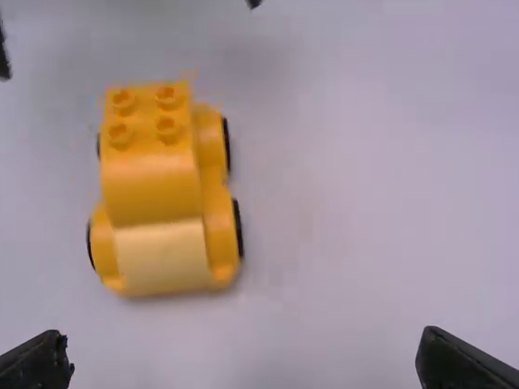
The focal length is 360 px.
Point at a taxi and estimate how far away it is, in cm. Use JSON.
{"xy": [160, 188], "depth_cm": 12.6}
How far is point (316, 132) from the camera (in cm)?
20.3
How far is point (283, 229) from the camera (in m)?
0.173
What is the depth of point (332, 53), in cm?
23.8
